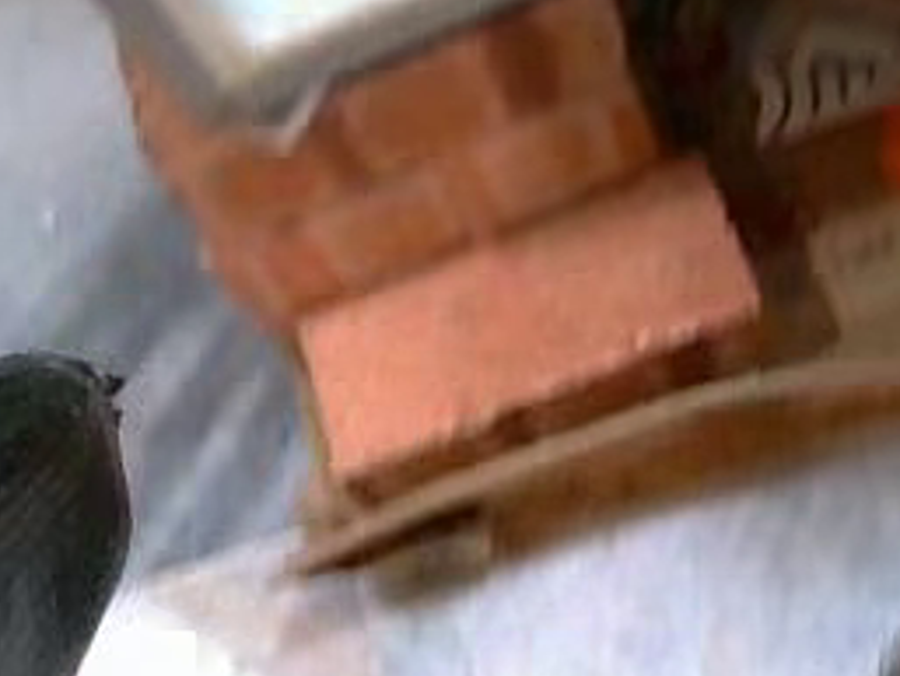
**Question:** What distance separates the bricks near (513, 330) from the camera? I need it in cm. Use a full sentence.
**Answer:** The distance from the camera to the bricks near (513, 330) is 64.0 centimeters.

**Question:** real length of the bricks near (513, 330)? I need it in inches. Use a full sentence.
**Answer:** The longest measurement of the bricks near (513, 330) is around 8.0 inches.

